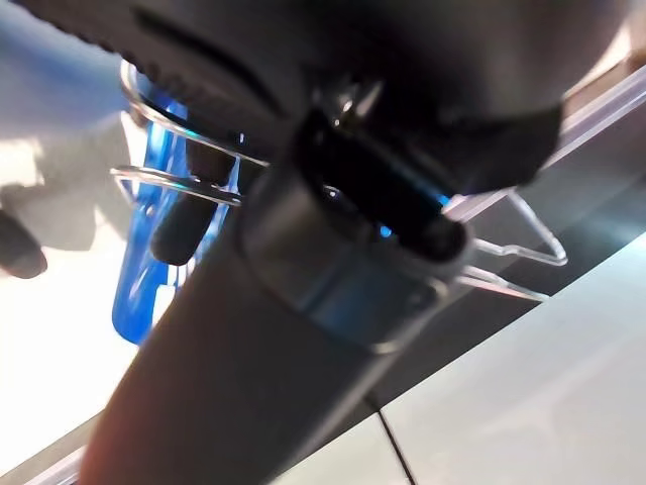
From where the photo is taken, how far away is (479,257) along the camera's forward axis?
48.7 centimetres

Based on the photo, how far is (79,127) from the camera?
0.372 metres

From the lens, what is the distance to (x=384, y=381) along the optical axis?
56.1 cm

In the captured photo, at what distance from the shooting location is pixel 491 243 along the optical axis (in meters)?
0.480

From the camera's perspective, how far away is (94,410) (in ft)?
1.825

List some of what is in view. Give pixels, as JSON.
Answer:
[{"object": "wire handle", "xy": [173, 177]}]
